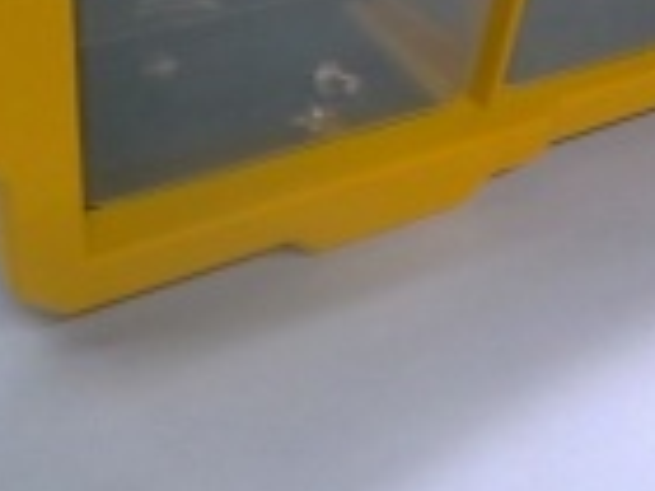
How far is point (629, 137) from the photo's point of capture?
316 millimetres

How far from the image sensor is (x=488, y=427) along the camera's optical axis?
0.229 metres

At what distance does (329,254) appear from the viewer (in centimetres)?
26.2

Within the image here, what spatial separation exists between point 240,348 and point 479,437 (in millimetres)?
57

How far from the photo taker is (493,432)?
0.229 m

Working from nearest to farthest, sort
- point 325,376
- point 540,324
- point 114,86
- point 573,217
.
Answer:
point 114,86 < point 325,376 < point 540,324 < point 573,217

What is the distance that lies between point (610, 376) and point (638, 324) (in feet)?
0.066

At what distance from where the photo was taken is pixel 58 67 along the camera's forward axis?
18.2 centimetres

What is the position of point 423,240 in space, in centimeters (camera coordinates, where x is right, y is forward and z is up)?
(2.5, 27.0, 0.1)

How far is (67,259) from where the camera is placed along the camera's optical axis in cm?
21.5

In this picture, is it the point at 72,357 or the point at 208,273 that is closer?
the point at 72,357

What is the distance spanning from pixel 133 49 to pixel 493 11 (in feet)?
0.325

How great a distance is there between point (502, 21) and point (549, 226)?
0.194 ft

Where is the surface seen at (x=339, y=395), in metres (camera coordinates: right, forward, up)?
(0.002, 0.231, -0.033)

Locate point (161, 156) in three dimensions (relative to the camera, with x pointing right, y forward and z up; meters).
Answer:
(-0.038, 0.230, 0.020)

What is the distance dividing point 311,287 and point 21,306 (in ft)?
0.229

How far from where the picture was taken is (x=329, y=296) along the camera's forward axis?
25.1 centimetres

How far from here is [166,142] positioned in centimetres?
22.8

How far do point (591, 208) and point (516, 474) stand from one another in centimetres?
9.6

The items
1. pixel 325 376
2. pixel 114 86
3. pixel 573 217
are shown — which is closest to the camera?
pixel 114 86

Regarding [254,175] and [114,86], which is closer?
[114,86]

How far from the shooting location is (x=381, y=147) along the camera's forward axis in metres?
0.258

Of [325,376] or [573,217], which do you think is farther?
[573,217]
